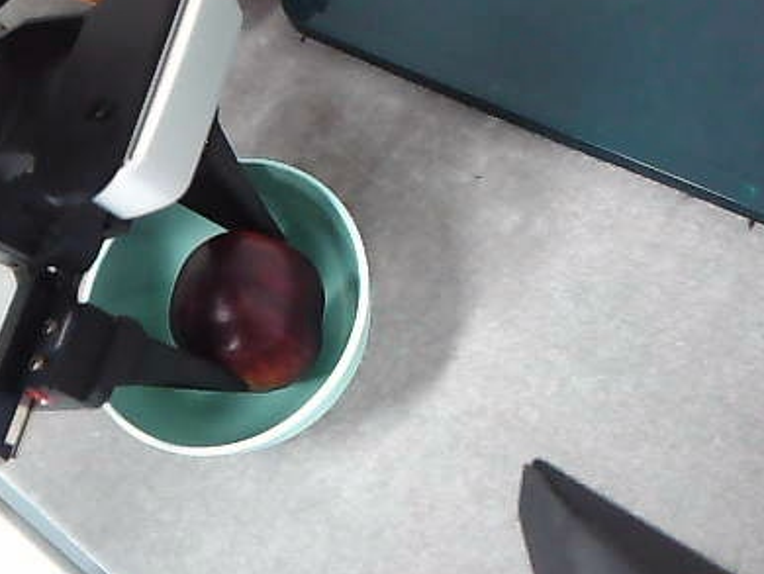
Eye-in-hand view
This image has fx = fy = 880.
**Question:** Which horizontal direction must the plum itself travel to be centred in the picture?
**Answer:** Right.

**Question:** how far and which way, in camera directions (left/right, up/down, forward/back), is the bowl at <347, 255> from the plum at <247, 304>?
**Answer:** 4 cm to the right / 2 cm up / 2 cm forward.

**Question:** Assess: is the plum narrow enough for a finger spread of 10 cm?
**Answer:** Yes.

